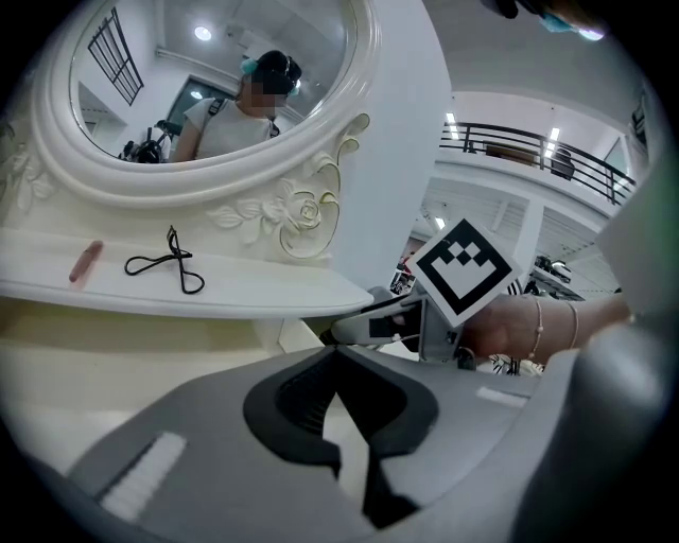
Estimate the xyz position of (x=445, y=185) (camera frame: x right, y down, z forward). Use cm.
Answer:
(192.6, -151.1, 232.3)

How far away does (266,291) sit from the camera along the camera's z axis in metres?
0.171

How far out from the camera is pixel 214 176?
144mm

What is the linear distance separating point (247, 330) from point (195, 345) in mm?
76

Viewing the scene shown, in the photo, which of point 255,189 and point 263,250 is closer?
point 255,189

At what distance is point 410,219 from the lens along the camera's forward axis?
615mm

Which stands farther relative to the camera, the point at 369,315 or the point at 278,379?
the point at 369,315

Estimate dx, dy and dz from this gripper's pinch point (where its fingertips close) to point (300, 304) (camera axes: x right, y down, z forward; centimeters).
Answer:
(-4.8, -1.4, 6.4)

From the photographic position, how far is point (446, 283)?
10.1 centimetres

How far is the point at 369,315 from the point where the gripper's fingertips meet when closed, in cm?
4.9

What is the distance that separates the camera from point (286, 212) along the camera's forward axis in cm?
23.4

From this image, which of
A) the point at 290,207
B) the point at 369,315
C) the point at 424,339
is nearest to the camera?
the point at 424,339

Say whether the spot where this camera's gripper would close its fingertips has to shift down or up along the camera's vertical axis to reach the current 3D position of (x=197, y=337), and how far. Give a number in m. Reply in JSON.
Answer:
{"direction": "down", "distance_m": 0.033}

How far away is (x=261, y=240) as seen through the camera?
0.763 feet

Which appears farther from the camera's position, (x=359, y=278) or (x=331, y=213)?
(x=359, y=278)

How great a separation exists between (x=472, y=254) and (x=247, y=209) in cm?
25.6

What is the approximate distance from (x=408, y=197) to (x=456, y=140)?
3203 mm

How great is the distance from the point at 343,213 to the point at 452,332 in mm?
319

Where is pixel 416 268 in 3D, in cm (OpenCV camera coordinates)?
(6.2, -0.1, 11.7)

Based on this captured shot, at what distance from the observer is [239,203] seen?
0.620ft

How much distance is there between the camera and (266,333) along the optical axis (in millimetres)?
196

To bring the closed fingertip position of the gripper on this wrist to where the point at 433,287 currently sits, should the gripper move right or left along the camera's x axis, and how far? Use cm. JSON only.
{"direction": "right", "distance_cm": 6.3}

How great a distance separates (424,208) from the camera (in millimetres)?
3488

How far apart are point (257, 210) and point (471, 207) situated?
383.6 cm

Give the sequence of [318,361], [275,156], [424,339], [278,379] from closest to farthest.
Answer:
[278,379]
[318,361]
[424,339]
[275,156]

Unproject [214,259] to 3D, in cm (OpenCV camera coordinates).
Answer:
(-16.2, -1.4, 18.3)
